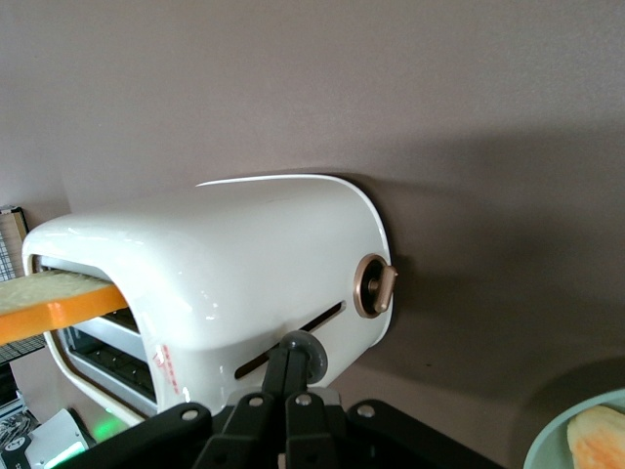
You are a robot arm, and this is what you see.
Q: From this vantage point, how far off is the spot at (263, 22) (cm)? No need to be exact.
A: roughly 28 centimetres
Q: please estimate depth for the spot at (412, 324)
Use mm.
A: roughly 270 millimetres
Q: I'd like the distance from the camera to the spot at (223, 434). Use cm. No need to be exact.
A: roughly 9 centimetres
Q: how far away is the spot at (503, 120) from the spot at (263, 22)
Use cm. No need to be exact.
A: roughly 19 centimetres
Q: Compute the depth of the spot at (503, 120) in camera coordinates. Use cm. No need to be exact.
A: roughly 20 centimetres
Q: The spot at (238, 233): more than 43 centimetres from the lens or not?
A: no
